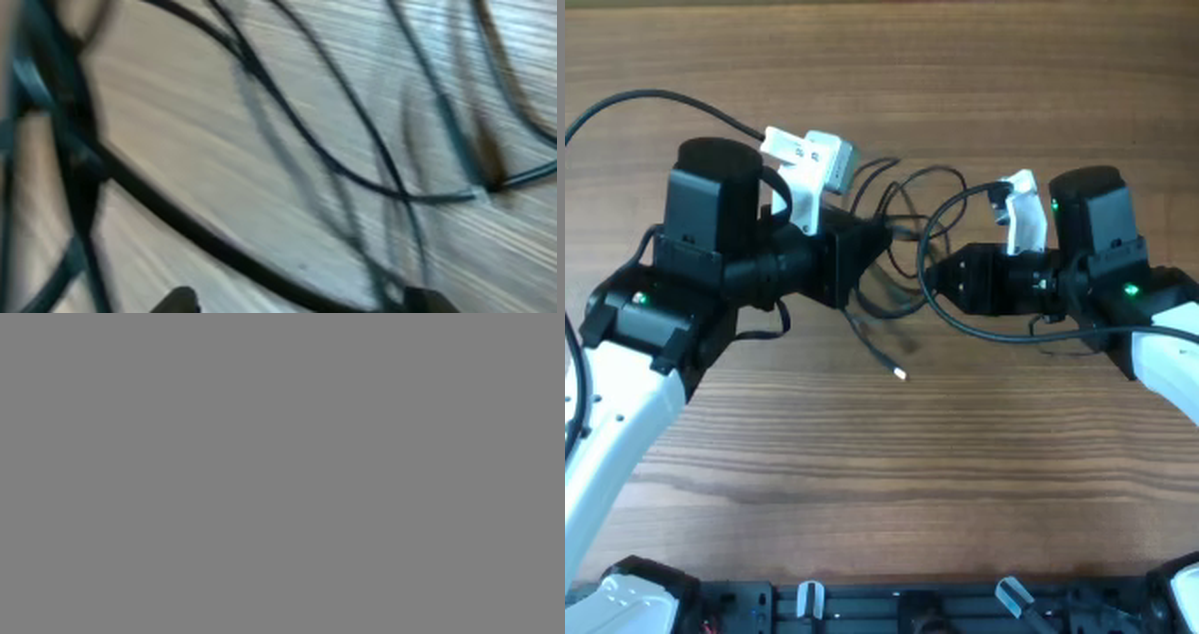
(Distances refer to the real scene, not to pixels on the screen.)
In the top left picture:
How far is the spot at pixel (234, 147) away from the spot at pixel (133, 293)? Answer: 126 mm
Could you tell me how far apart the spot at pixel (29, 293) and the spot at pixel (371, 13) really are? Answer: 371 mm
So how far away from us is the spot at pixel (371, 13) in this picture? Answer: 256 mm
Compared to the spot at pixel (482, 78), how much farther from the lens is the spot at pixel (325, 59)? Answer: 57 mm
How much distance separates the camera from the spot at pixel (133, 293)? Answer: 383 mm
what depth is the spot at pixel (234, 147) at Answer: 318 mm
